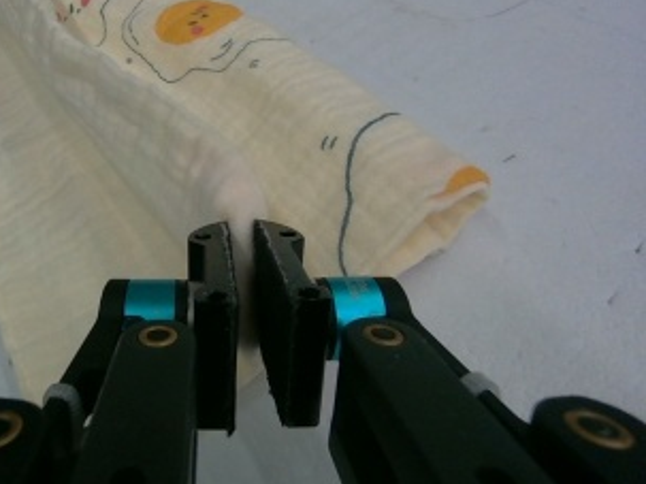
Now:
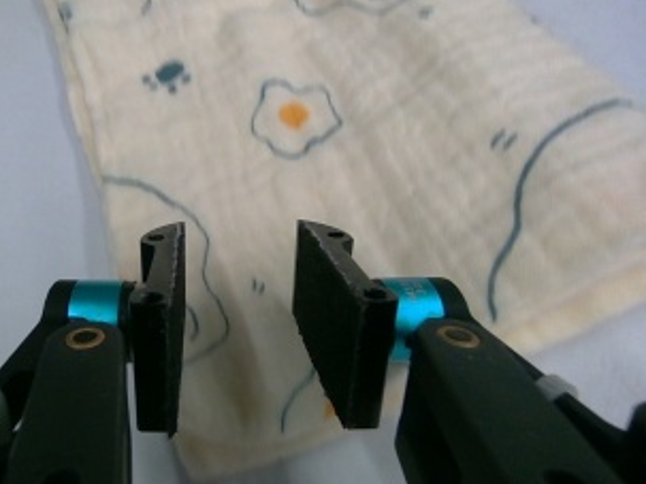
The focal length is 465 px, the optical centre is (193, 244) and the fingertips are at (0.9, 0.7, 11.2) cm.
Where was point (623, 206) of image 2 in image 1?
[415, 171]
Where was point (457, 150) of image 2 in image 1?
[299, 158]
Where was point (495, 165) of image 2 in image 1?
[327, 161]
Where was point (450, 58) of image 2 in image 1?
[280, 92]
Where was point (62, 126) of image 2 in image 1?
out of view
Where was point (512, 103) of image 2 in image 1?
[329, 114]
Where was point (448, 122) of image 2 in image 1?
[288, 139]
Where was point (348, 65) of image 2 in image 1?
[210, 115]
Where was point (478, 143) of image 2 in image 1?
[312, 149]
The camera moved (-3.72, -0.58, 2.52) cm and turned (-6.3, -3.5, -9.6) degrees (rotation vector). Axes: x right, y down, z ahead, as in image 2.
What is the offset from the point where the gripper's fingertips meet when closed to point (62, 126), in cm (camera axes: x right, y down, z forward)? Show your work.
In image 1: out of view, so can't triangulate
Depth by eye ≈ 16.1 cm
Right of the camera = (x - centre x) · depth / focal length = (62 - 193) · 16.1 / 465 = -4.5 cm
Down from the camera = (y - centre y) · depth / focal length = (126 - 244) · 16.1 / 465 = -4.1 cm
From the fingertips = (right, down, depth) - fingertips = (-4.5, -4.1, 16.1) - (0.9, 0.7, 11.2) = (-5.4, -4.8, 4.9) cm
Between the fingers? no
